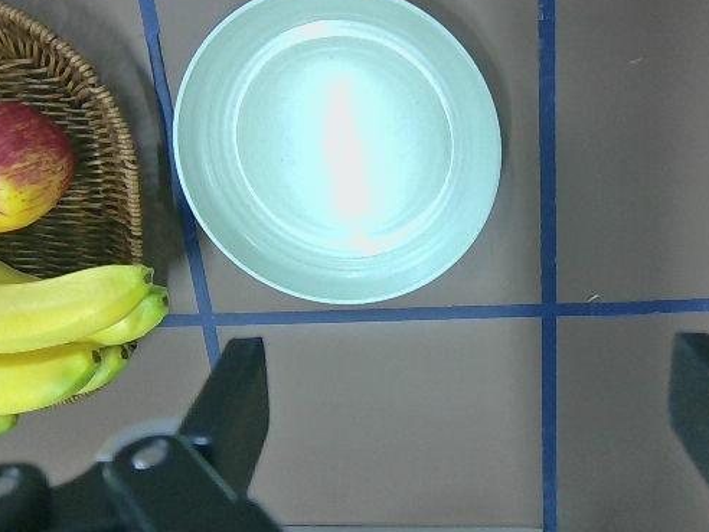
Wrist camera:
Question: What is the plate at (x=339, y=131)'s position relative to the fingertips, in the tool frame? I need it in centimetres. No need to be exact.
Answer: left by 7 centimeters; up by 2 centimeters; forward by 26 centimeters

